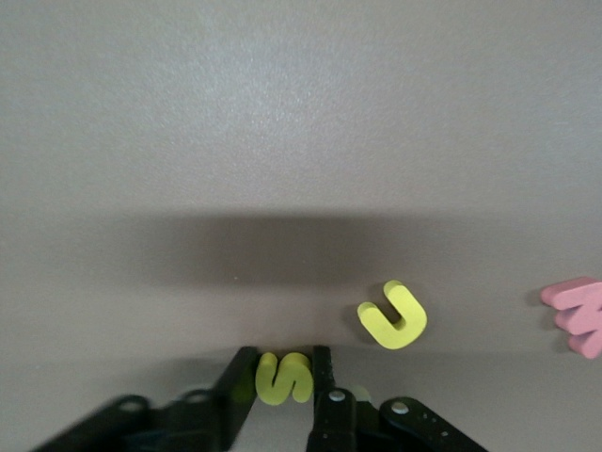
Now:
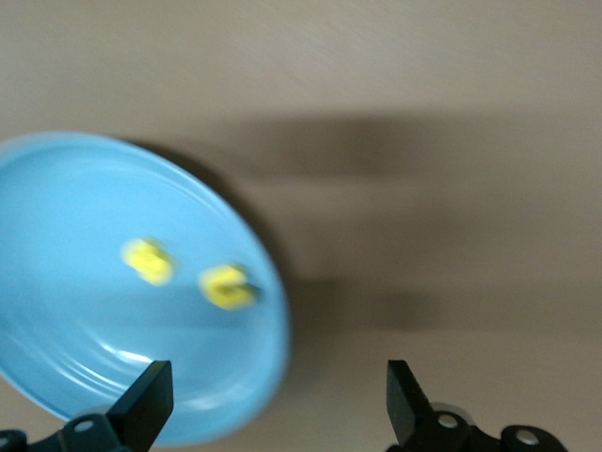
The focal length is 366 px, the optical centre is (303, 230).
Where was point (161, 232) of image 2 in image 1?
out of view
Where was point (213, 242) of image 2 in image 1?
out of view
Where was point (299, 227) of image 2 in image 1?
out of view
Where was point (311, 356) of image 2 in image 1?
out of view
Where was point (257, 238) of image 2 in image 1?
out of view
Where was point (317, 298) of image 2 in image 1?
out of view
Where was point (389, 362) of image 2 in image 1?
on the gripper
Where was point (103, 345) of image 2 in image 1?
out of view
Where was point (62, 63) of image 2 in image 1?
out of view
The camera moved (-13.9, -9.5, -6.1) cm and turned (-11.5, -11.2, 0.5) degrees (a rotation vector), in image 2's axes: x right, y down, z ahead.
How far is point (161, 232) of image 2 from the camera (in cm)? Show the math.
In image 1: out of view, so can't triangulate
Depth: about 20.4 cm
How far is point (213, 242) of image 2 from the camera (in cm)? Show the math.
In image 1: out of view, so can't triangulate
Depth: about 19.9 cm
